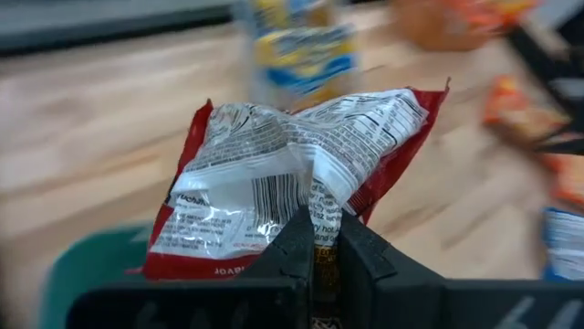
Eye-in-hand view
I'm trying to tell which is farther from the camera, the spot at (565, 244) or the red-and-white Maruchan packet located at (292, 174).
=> The spot at (565, 244)
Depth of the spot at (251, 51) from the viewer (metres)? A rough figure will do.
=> 0.31 metres
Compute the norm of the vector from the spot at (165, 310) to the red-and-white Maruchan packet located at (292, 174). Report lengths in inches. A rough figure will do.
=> 3 inches
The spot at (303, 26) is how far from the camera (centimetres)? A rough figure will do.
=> 34 centimetres
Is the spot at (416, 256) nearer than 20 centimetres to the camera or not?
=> No
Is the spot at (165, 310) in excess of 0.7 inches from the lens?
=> Yes
